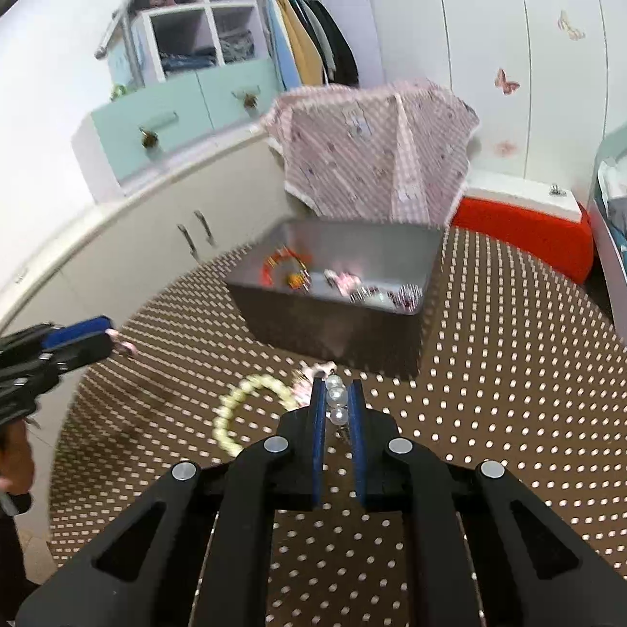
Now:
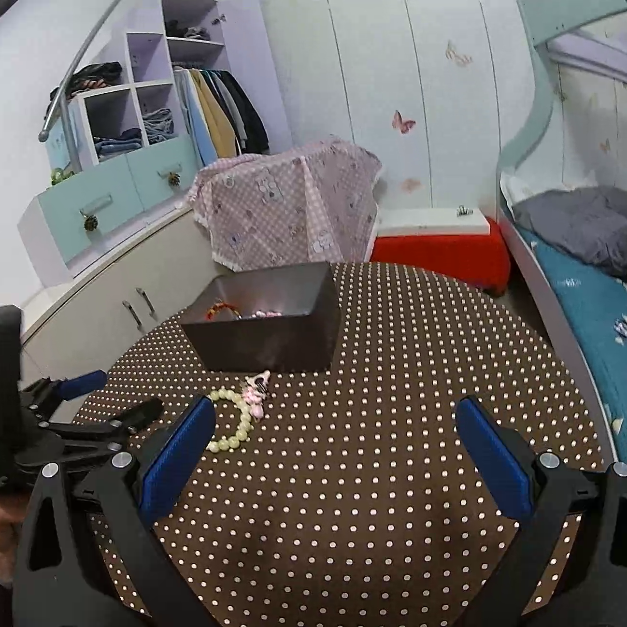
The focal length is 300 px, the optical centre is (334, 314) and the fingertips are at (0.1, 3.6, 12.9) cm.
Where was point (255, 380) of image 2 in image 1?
[314, 373]
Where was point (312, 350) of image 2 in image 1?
[398, 346]
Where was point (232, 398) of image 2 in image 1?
[279, 392]
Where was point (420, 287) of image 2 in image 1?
[515, 275]
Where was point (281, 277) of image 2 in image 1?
[367, 230]
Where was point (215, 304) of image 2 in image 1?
[277, 251]
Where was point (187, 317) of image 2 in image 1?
[237, 269]
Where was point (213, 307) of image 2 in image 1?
[274, 257]
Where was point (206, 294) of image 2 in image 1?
[268, 239]
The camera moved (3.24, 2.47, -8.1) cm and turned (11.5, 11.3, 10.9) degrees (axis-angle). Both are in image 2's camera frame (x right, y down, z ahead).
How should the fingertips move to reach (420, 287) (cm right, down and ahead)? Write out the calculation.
Same point in image 1: (515, 275)
Lens distortion: too large to triangulate
Depth ≈ 35.3 cm
Right of the camera ≈ 10.6 cm
Down from the camera ≈ -3.3 cm
Offset = (right, down, depth) − fingertips = (10.6, -3.3, 35.3) − (0.1, 3.6, 12.9) = (10.5, -6.9, 22.4) cm
Between the fingers? no
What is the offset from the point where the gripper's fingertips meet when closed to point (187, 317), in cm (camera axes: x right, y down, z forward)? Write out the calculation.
Same point in image 1: (237, 269)
Lens distortion: large, but it has little effect on this depth
Corrected for the turn = (237, 269) rotated by (-11.5, -11.3, -10.9) degrees = (165, 355)
Disparity in y = 355 − 317 = 38 px
Pixels from centre = 355 − 314 = 41 px
Depth = (focal length × move down − pixels from centre × move ahead) ÷ disparity = (300 × 2.47 − 41 × (-8.1)) ÷ 38 = (741 − (-332.1)) ÷ 38 = 1073.1 ÷ 38 = 28.2 cm
Right of the camera ≈ -15.2 cm
Down from the camera ≈ 0.3 cm
Offset = (right, down, depth) − fingertips = (-15.2, 0.3, 28.2) − (0.1, 3.6, 12.9) = (-15.3, -3.3, 15.3) cm
Between the fingers? no
